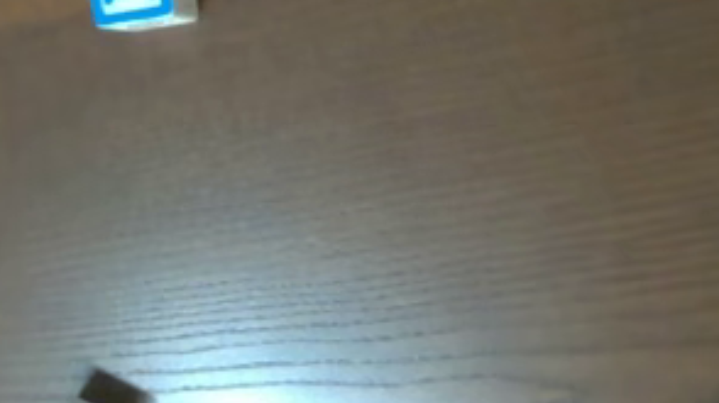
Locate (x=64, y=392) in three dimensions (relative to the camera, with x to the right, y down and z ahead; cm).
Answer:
(-13.0, 8.4, 34.2)

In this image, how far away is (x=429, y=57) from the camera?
11.88 inches

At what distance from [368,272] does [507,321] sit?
0.191 ft

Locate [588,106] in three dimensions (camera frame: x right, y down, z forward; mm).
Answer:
(84, -35, 298)

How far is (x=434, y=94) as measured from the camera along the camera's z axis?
0.30 m

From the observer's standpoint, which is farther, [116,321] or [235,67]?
[116,321]

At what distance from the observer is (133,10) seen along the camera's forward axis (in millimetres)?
280

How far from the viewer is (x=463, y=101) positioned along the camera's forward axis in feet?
0.99

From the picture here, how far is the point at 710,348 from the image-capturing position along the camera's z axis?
30.6 cm

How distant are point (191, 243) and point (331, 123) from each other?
0.08 m

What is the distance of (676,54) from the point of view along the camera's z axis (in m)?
0.29

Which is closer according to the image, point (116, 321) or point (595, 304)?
point (595, 304)

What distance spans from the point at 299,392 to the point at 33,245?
12.9 centimetres

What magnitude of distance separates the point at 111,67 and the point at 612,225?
0.672ft

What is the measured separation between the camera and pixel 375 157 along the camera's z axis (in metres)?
0.31

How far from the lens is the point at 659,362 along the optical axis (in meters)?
0.31

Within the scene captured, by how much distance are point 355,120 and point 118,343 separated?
140 millimetres

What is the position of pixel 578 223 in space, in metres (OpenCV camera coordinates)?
(0.083, 0.009, 0.305)

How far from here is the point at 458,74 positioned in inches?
11.87

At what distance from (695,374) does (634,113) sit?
10.5 centimetres

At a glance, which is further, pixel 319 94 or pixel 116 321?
pixel 116 321
